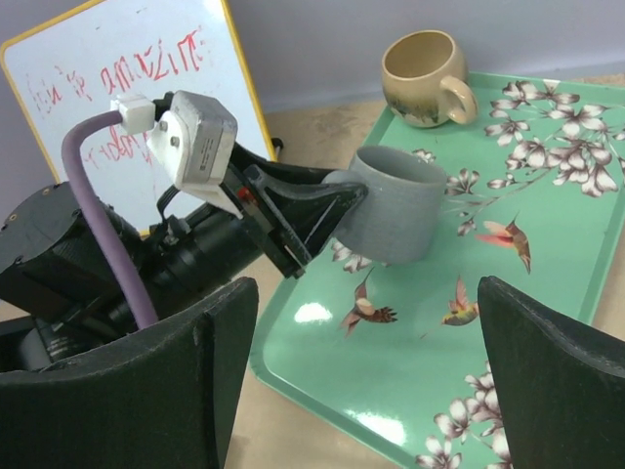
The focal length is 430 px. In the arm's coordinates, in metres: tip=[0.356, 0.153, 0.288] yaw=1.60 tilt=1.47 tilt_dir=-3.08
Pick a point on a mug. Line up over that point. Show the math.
Mug: at (429, 95)
Going straight down, the gripper lands at: (470, 417)
Offset right in the image ≈ 0.006 m, ignoring height (the point only appears left of the landing spot because of the viewpoint)
Offset up in the image ≈ 0.321 m
Image right, in the arm's axes = (cos(yaw), sin(yaw)) = (cos(1.60), sin(1.60)) = (-0.029, 1.000)
Image up, in the arm's axes = (-sin(yaw), cos(yaw)) = (-1.000, -0.029)
Move = offset right × image right + offset up × image up = 0.006 × (-0.029, 1.000) + 0.321 × (-1.000, -0.029) = (-0.321, -0.003) m
Target = tip + move = (0.356, 0.153) + (-0.321, -0.003) = (0.035, 0.150) m
Length of the move = √((-0.321)² + (-0.003)²) = 0.321 m
Lined up before moving (within 0.02 m)? 0.321 ≥ 0.02, so no
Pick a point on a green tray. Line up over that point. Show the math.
Green tray: at (399, 386)
Going straight down, the gripper lands at: (470, 417)
Offset right in the image ≈ -0.062 m
Offset up in the image ≈ 0.031 m
Image right, in the arm's axes = (cos(yaw), sin(yaw)) = (cos(1.60), sin(1.60)) = (-0.029, 1.000)
Image up, in the arm's axes = (-sin(yaw), cos(yaw)) = (-1.000, -0.029)
Move = offset right × image right + offset up × image up = -0.062 × (-0.029, 1.000) + 0.031 × (-1.000, -0.029) = (-0.029, -0.063) m
Target = tip + move = (0.356, 0.153) + (-0.029, -0.063) = (0.327, 0.090) m
Length of the move = √((-0.029)² + (-0.063)²) = 0.069 m
Lined up before moving (within 0.02 m)? 0.069 ≥ 0.02, so no
